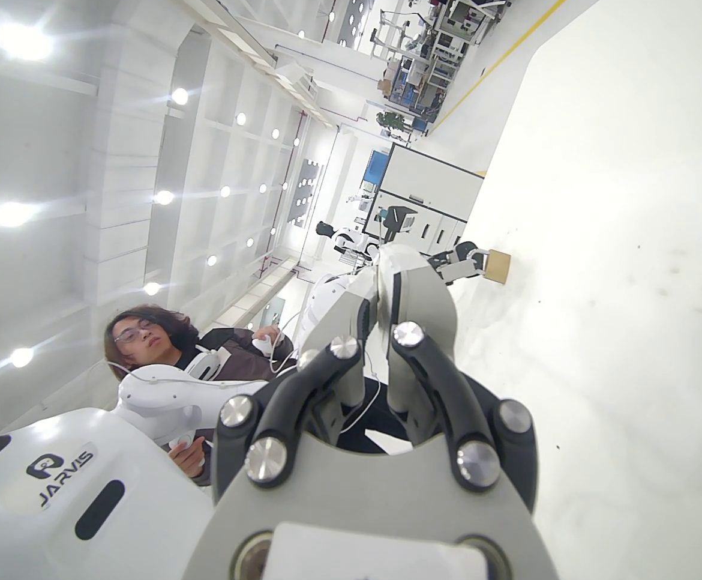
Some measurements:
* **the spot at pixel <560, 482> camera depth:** 23.7 centimeters.
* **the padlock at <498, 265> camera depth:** 40.6 centimeters.
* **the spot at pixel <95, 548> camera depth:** 29.9 centimeters.
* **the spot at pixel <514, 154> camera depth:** 48.4 centimeters.
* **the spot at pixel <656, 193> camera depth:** 20.2 centimeters.
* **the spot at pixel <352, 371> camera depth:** 8.9 centimeters.
